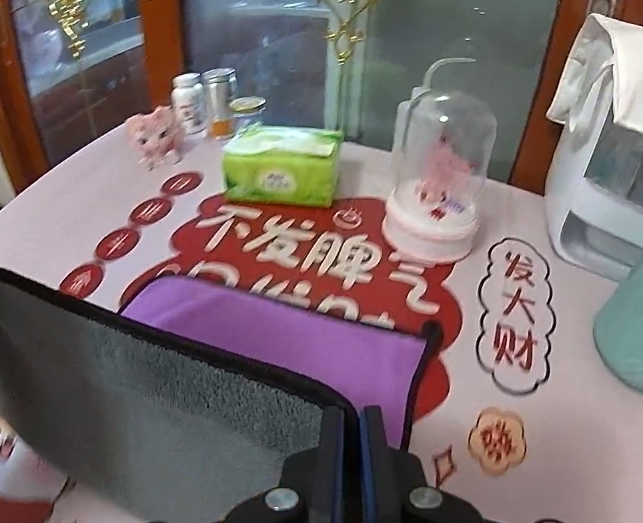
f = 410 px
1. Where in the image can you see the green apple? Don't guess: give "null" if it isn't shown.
null
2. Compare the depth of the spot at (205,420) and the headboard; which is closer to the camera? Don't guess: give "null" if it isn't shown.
null
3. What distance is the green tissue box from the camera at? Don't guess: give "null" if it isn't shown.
That's 0.47 m.
